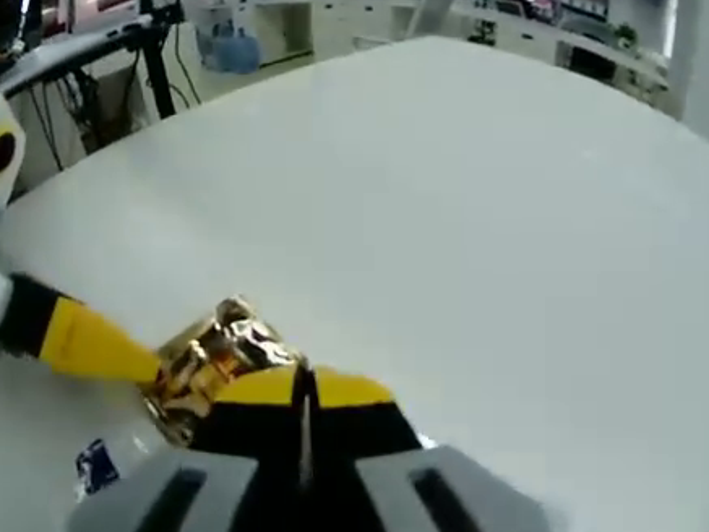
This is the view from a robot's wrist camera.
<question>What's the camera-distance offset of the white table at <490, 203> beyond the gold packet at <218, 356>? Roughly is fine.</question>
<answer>11 centimetres, approximately.</answer>
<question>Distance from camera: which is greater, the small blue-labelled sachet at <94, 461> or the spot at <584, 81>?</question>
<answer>The spot at <584, 81> lies farther out.</answer>
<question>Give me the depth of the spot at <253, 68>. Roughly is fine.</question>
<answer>I'd say 280 centimetres.</answer>
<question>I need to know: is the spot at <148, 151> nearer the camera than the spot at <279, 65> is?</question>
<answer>Yes</answer>
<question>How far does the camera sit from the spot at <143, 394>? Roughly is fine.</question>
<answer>Close to 12 centimetres.</answer>
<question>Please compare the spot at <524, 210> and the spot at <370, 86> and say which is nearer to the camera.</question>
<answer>The spot at <524, 210>.</answer>
